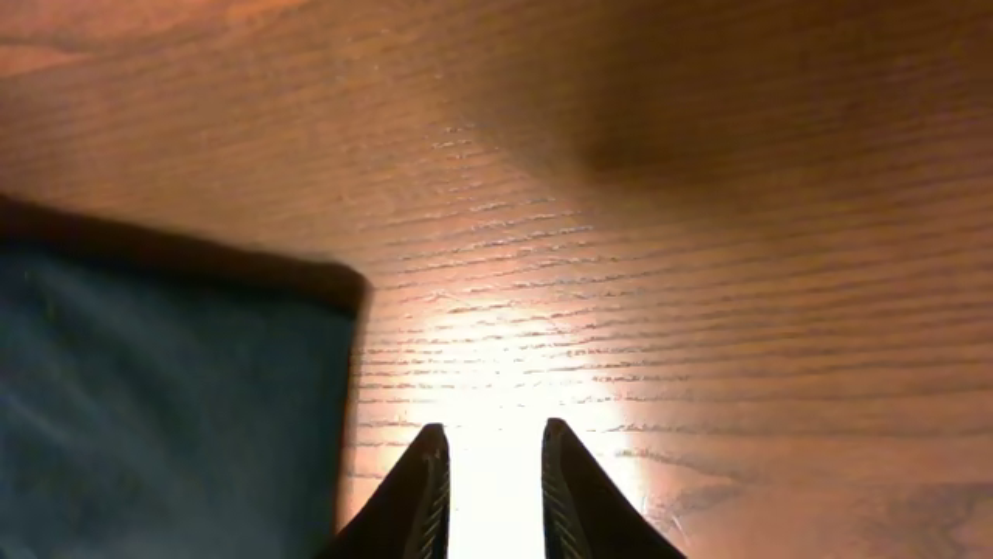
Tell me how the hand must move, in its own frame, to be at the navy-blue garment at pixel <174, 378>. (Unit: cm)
left 12.9 cm, down 5.0 cm and forward 9.4 cm
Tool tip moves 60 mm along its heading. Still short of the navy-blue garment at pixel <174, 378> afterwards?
yes
